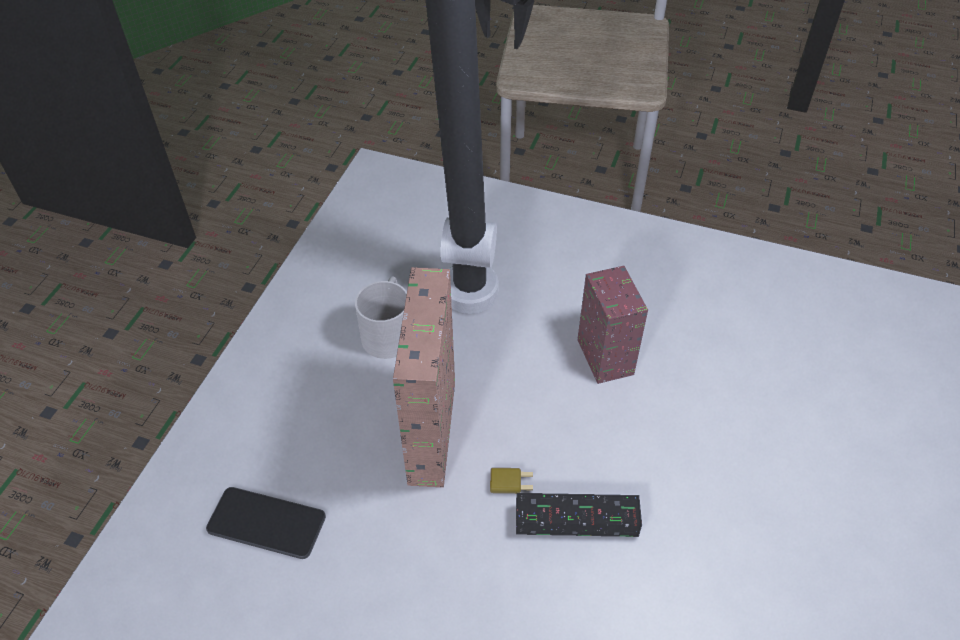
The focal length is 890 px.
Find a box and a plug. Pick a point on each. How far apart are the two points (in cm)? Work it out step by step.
Box: pixel (611, 324), depth ≈ 131.1 cm
Plug: pixel (508, 480), depth ≈ 129.5 cm
Offset in the image plane ≈ 27.4 cm
Depth offset = 131.1 - 129.5 = 1.6 cm
Straight-line distance = √(offset in the image plane² + depth offset²) = √(27.4² + 1.6²) = 27.4 cm
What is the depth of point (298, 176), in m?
2.766
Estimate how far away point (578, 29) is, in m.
2.458
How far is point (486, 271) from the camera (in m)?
1.504
